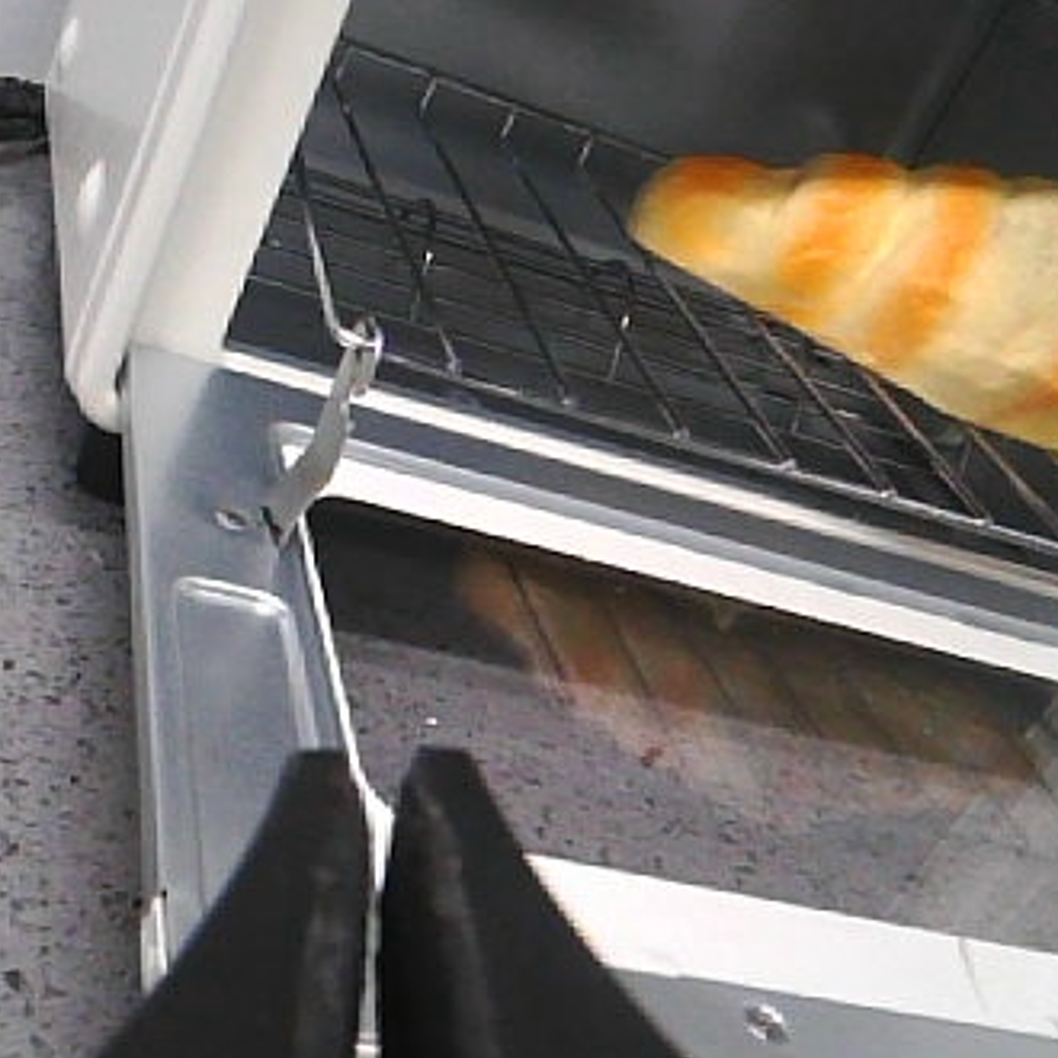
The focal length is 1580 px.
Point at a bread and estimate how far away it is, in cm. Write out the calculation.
Position in the image: (985, 290)
Endpoints: (924, 399), (998, 177)
Span in the image = sqrt((998 - 924)^2 + (399 - 177)^2) = 234 px
Physical span: about 5.2 cm
Depth = focal length * physical span / span in the image = 1580 * 5.2 / 234 = 35.1 cm
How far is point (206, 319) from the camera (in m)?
0.307
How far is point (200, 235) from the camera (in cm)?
29.6
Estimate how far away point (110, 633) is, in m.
0.293
